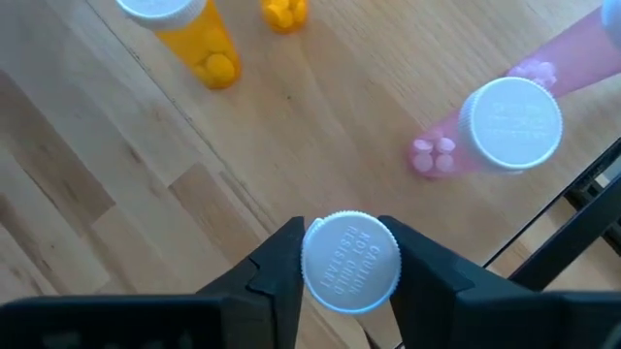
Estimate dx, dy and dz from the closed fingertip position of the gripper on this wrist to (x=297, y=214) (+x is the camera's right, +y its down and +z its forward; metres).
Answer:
(-0.019, -0.001, 0.035)

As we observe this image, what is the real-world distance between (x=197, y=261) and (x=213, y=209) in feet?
0.159

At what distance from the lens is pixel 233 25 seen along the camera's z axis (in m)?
0.151

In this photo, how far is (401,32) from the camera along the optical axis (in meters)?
0.152

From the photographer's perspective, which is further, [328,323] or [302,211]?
[328,323]

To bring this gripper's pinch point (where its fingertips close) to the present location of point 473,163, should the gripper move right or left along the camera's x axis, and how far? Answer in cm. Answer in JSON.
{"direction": "right", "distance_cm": 3.5}

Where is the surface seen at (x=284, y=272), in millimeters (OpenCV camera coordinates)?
(-7, 21, 66)

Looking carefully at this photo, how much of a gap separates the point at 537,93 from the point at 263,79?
10.9 cm

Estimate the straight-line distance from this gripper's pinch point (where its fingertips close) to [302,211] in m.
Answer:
0.039

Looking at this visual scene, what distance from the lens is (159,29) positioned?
0.092 m

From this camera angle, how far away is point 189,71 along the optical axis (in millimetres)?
146

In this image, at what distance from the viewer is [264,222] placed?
0.950 ft

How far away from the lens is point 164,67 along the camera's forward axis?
0.982 feet

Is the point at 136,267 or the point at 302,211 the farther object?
the point at 136,267

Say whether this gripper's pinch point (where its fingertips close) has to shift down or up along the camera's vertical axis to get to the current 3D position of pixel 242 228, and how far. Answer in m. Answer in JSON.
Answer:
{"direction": "down", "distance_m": 0.030}

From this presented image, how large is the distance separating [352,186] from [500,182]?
70 millimetres

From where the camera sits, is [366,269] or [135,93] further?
[135,93]

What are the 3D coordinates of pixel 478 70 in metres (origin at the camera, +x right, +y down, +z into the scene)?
(0.079, -0.051, 0.152)

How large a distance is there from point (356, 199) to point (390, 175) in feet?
0.063

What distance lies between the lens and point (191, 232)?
0.941 feet

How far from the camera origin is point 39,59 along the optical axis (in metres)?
0.297

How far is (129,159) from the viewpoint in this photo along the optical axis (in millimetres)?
291

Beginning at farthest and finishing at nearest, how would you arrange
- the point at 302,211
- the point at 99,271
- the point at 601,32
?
the point at 99,271 → the point at 302,211 → the point at 601,32

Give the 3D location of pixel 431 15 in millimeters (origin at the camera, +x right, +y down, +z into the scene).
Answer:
(56, -78, 153)

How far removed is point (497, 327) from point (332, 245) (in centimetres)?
4.2

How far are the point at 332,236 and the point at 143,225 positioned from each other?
26.2 centimetres

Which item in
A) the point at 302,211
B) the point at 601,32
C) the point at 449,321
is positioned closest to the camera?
the point at 449,321
